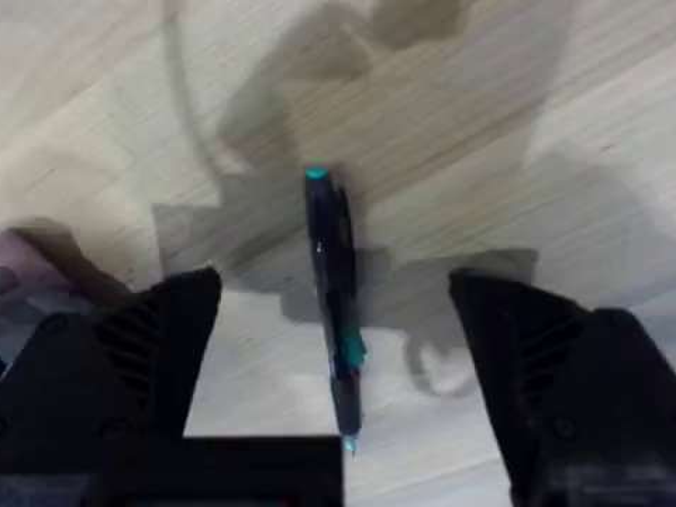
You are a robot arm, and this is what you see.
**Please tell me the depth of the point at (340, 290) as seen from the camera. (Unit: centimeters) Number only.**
20.1

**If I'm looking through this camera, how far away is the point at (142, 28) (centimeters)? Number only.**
17.0

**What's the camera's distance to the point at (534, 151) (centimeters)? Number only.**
17.4

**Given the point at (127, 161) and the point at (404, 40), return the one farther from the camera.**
point at (127, 161)

